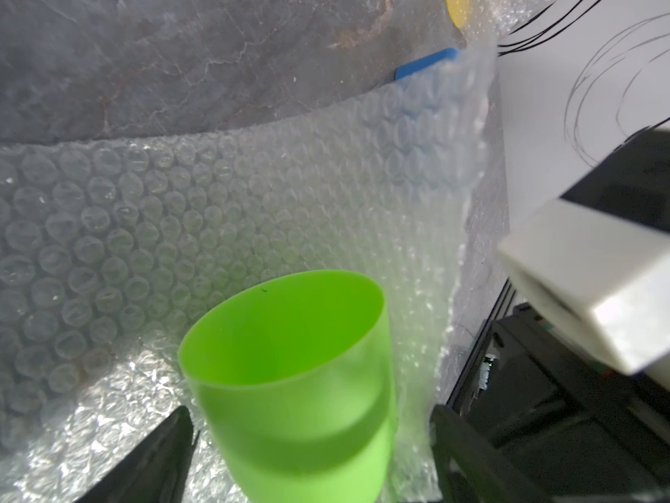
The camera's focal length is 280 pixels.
Prompt: Is the surface at [425, 47] set back farther from the camera than the surface at [108, 127]?
[a] No [b] Yes
Response: [b] Yes

Prompt: How far off is the surface at [114, 63] from whoever took this picture?
[a] 456mm [b] 215mm [c] 101mm
Response: [c] 101mm

Prompt: How far off is the surface at [105, 196] from whoever took this picture?
[a] 100mm [b] 218mm
Response: [a] 100mm

Prompt: Is the surface at [165, 476] in excess of 37mm from the lens?
[a] No [b] Yes
Response: [b] Yes

Prompt: What's the camera's distance to the surface at [158, 194]?
[a] 11mm [b] 25mm [c] 53mm [d] 114mm
Response: [d] 114mm

Prompt: Based on this photo, what's the distance between the surface at [158, 194] and the surface at [425, 47]?
[a] 1197mm [b] 297mm [c] 2402mm [d] 596mm
Response: [b] 297mm

Prompt: Not the pixel distance, the real one: how far is the surface at [140, 61] from the surface at [108, 127]?
[a] 49mm [b] 10mm [c] 18mm [d] 29mm
Response: [d] 29mm

